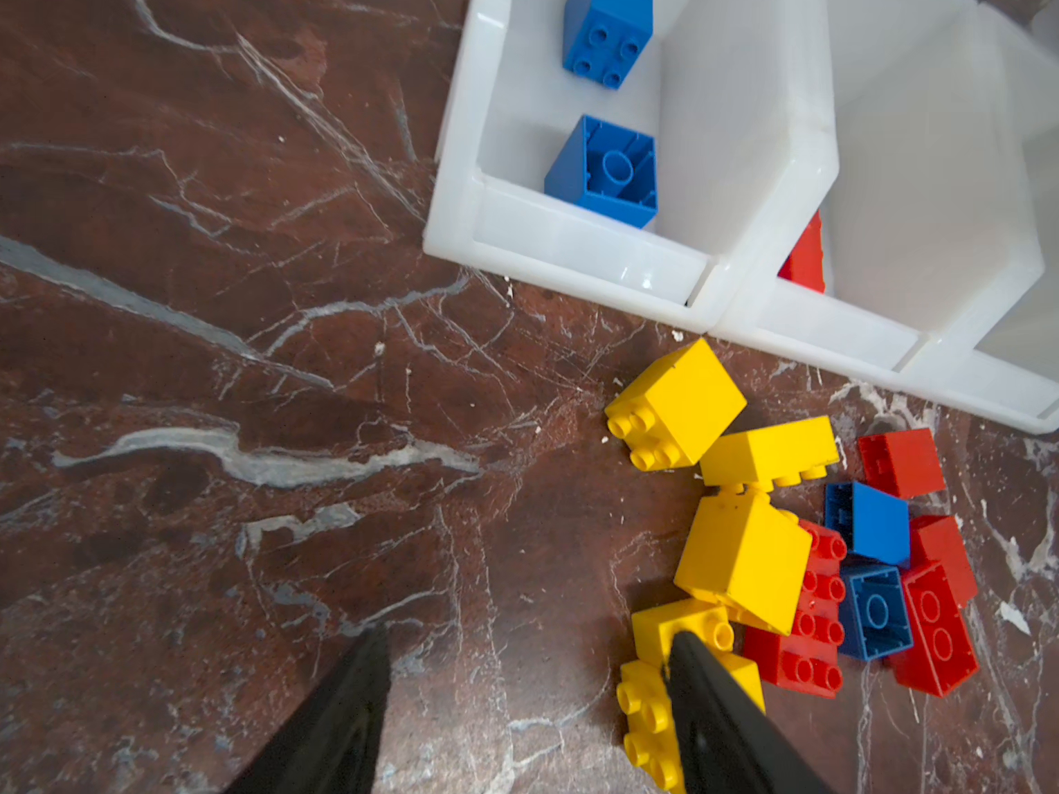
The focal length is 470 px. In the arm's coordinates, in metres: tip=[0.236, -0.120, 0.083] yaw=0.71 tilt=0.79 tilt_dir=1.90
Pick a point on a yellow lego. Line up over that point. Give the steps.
Yellow lego: at (680, 404)
Spot straight below the gripper: (444, 603)
Error right in the picture ≈ 0.082 m
Error up in the picture ≈ 0.066 m
Picture right, in the arm's axes = (cos(yaw), sin(yaw)) = (cos(0.71), sin(0.71)) = (0.758, 0.652)
Picture up, in the arm's axes = (-sin(yaw), cos(yaw)) = (-0.652, 0.758)
Move = error right × picture right + error up × picture up = 0.082 × (0.758, 0.652) + 0.066 × (-0.652, 0.758) = (0.019, 0.103) m
New position = tip + move = (0.236, -0.120) + (0.019, 0.103) = (0.255, -0.017) m
Length of the move = √(0.019² + 0.103²) = 0.105 m
Already lined up (within 0.02 m)? 0.105 ≥ 0.02, so no
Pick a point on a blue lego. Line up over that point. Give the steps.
Blue lego: at (601, 174)
Spot straight below the gripper: (444, 603)
Error right in the picture ≈ 0.046 m
Error up in the picture ≈ 0.145 m
Picture right, in the arm's axes = (cos(yaw), sin(yaw)) = (cos(0.71), sin(0.71)) = (0.758, 0.652)
Picture up, in the arm's axes = (-sin(yaw), cos(yaw)) = (-0.652, 0.758)
Move = error right × picture right + error up × picture up = 0.046 × (0.758, 0.652) + 0.145 × (-0.652, 0.758) = (-0.060, 0.140) m
New position = tip + move = (0.236, -0.120) + (-0.060, 0.140) = (0.176, 0.020) m
Length of the move = √((-0.060)² + 0.140²) = 0.152 m
Already lined up (within 0.02 m)? 0.152 ≥ 0.02, so no
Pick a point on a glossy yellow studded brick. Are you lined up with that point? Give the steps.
Glossy yellow studded brick: at (749, 545)
Spot straight below the gripper: (444, 603)
Error right in the picture ≈ 0.109 m
Error up in the picture ≈ 0.017 m
Picture right, in the arm's axes = (cos(yaw), sin(yaw)) = (cos(0.71), sin(0.71)) = (0.758, 0.652)
Picture up, in the arm's axes = (-sin(yaw), cos(yaw)) = (-0.652, 0.758)
Move = error right × picture right + error up × picture up = 0.109 × (0.758, 0.652) + 0.017 × (-0.652, 0.758) = (0.072, 0.084) m
New position = tip + move = (0.236, -0.120) + (0.072, 0.084) = (0.308, -0.036) m
Length of the move = √(0.072² + 0.084²) = 0.111 m
Lined up (within 0.02 m)? 0.111 ≥ 0.02, so no
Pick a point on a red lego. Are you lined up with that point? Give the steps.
Red lego: at (901, 462)
Spot straight below the gripper: (444, 603)
Error right in the picture ≈ 0.232 m
Error up in the picture ≈ 0.052 m
Picture right, in the arm's axes = (cos(yaw), sin(yaw)) = (cos(0.71), sin(0.71)) = (0.758, 0.652)
Picture up, in the arm's axes = (-sin(yaw), cos(yaw)) = (-0.652, 0.758)
Move = error right × picture right + error up × picture up = 0.232 × (0.758, 0.652) + 0.052 × (-0.652, 0.758) = (0.142, 0.191) m
New position = tip + move = (0.236, -0.120) + (0.142, 0.191) = (0.378, 0.071) m
Length of the move = √(0.142² + 0.191²) = 0.238 m
Lined up (within 0.02 m)? 0.238 ≥ 0.02, so no
